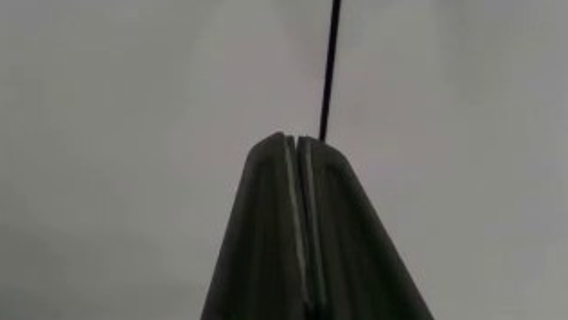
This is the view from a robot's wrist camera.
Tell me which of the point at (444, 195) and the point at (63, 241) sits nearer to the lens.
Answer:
point at (444, 195)
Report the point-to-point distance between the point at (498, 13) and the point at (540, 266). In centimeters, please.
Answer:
27.1
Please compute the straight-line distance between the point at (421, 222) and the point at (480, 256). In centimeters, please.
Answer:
7.2
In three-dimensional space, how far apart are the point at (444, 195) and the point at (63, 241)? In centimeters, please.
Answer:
31.8
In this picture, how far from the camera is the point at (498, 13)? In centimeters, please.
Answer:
30.3
